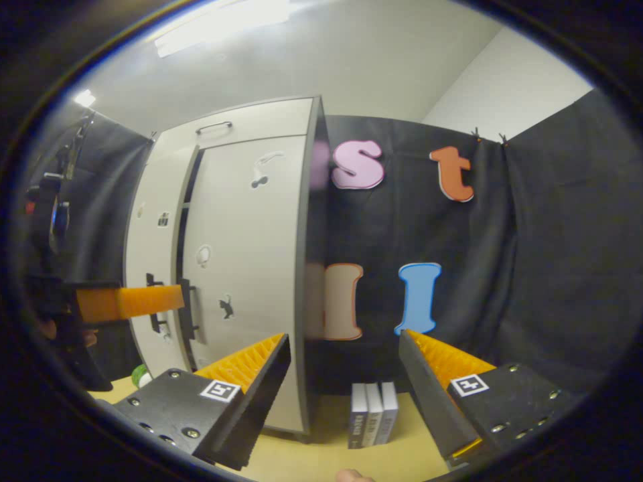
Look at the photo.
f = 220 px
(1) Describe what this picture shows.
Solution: A wide-angle view past gripper jaws shows a pale cabinet with handles on a yellowish table, some book-like objects, and colourful letter shapes on a black curtain.
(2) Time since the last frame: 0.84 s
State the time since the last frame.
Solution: 0.84 s
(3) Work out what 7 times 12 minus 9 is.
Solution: 75
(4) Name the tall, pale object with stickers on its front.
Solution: It is a cabinet.
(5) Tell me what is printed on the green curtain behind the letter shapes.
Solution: The curtain is black, not green.
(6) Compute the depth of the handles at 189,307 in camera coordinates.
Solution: 14.5 inches
